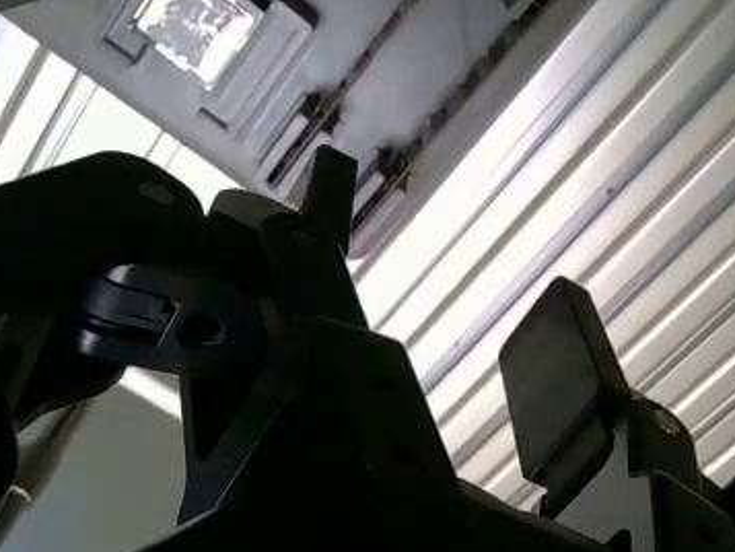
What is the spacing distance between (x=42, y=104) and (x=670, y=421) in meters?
0.297

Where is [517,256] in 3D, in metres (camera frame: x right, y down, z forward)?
(0.066, -0.008, 0.352)

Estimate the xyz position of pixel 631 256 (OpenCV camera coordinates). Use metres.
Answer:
(0.114, -0.008, 0.347)

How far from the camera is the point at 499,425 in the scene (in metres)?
0.395

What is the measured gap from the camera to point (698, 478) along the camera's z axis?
4.28 inches

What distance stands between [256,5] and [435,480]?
0.257 m

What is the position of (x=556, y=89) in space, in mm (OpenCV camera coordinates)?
(75, -74, 318)

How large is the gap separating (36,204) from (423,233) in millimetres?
264

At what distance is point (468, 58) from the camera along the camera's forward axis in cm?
30.7

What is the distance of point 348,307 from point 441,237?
0.250 m

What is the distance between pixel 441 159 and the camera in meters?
0.327

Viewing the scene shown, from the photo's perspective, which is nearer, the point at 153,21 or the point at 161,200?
the point at 161,200

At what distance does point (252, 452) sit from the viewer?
93mm

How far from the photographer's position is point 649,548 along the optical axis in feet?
0.279

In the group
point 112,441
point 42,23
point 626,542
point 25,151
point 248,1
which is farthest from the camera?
point 112,441

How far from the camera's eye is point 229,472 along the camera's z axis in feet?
0.313

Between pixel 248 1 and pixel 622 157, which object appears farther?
pixel 622 157

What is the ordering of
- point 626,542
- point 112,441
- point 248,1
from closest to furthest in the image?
point 626,542, point 248,1, point 112,441

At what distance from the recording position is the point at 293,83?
12.45 inches

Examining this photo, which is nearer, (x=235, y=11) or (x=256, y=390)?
(x=256, y=390)

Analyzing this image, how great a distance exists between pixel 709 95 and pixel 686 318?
10.1cm

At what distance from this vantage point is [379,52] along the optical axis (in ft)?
1.014

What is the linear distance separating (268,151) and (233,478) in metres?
0.246
